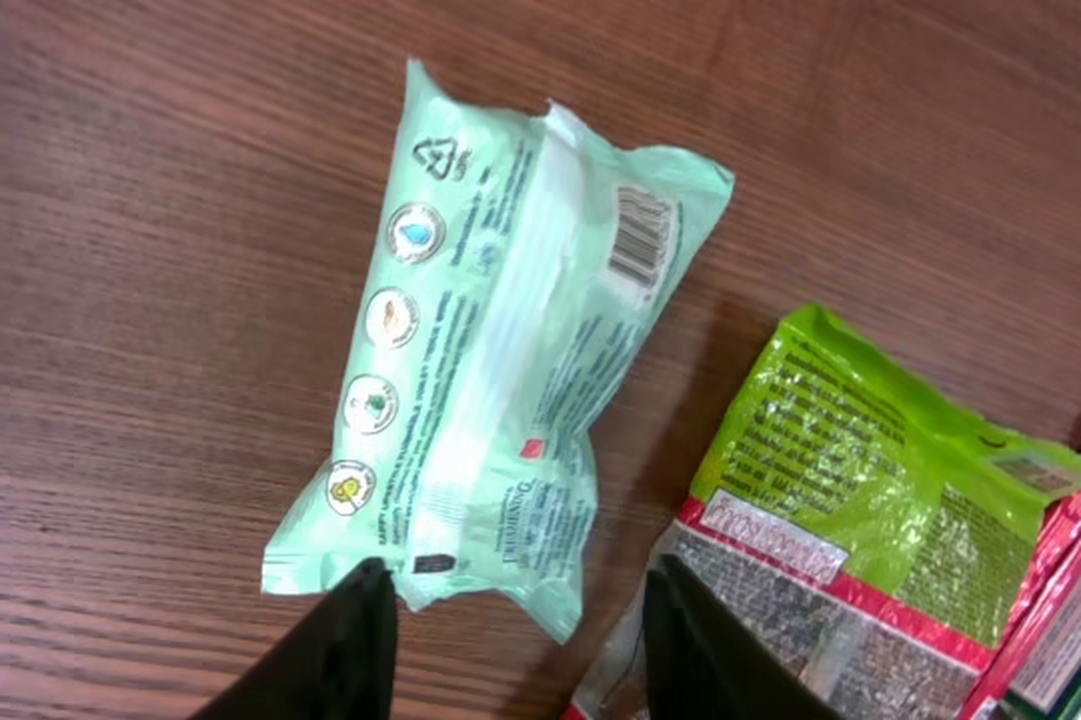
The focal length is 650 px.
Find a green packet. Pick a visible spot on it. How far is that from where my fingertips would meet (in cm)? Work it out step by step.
Where the fingertips would meet: at (517, 591), depth: about 9.5 cm
Green packet: at (547, 227), depth: about 13.5 cm
Ahead = object depth - fingertip depth = 13.5 - 9.5 = 4.0 cm
Right of the fingertips: about 0.6 cm
Down from the fingertips: about -6.2 cm
Total distance = sqrt(ahead^2 + right^2 + down^2) = sqrt(4.0^2 + 0.6^2 + (-6.2)^2) = 7.4 cm
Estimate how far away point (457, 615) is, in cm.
18.9
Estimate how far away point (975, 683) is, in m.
0.214
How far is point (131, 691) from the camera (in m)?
0.169
